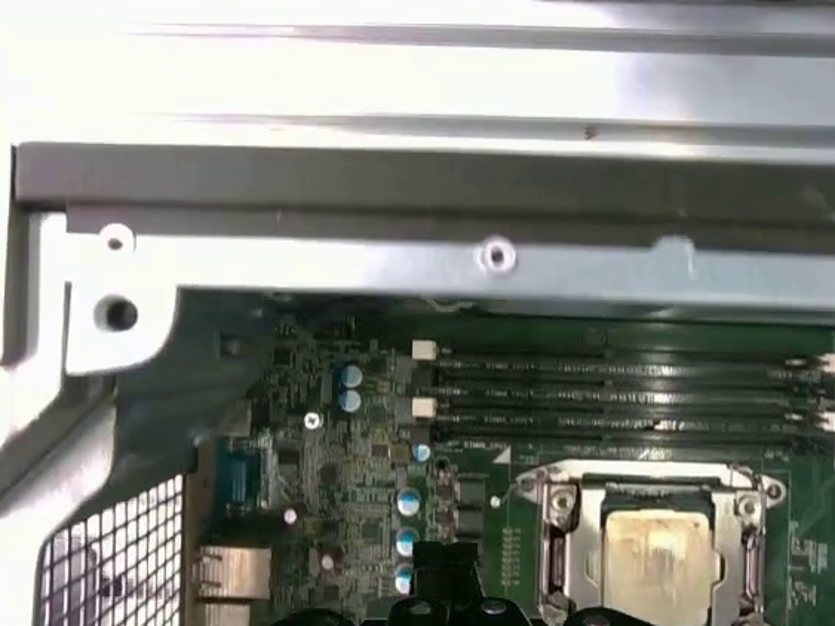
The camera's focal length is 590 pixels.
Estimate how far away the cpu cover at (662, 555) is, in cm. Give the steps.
True span ~ 8.2 cm
Edges: (538, 552), (760, 559)
Apparent span = sqrt((760 - 538)**2 + (559 - 552)**2) = 222 px
Depth = focal length * true span / apparent span = 590 * 8.2 / 222 = 21.8 cm
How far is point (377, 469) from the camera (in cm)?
22.4
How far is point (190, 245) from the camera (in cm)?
7.7
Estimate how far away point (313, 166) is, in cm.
7.6
